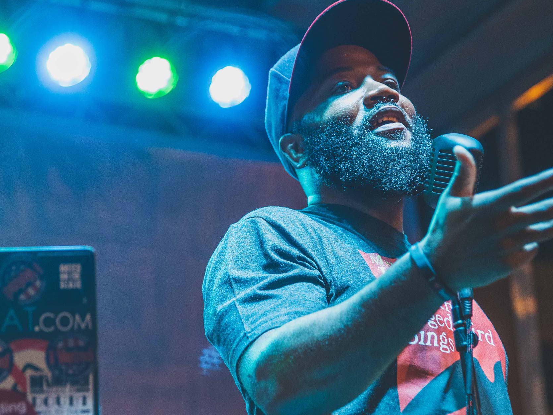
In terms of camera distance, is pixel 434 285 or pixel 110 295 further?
pixel 110 295

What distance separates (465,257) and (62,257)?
50cm

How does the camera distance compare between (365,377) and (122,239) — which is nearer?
(365,377)

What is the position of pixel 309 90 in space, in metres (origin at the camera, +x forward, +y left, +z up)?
(2.05, -0.08, 0.29)

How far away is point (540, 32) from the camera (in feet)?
13.5

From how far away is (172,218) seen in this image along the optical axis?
4.22 meters

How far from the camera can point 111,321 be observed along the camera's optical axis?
12.9 feet

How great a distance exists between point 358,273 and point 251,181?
298 centimetres

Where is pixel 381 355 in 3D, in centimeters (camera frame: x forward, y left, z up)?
(117, -15, -21)

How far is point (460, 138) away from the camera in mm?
1811

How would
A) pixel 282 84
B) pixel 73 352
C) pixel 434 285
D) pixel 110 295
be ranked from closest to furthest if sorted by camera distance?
pixel 73 352, pixel 434 285, pixel 282 84, pixel 110 295

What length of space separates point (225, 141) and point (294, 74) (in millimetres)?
2461

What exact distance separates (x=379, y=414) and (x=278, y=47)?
316 centimetres

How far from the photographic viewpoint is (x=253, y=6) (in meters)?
4.21

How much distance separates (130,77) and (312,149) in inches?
91.6

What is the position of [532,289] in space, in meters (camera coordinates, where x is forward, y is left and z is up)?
(4.30, -1.31, -0.42)

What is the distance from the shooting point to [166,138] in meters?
4.30

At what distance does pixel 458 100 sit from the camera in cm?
448

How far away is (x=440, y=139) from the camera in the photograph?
186cm

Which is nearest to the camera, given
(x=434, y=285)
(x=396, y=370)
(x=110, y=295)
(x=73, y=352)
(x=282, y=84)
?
(x=73, y=352)

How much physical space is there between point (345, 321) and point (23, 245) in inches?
114

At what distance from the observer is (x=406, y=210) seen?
468 centimetres

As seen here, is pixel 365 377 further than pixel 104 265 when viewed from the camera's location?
No
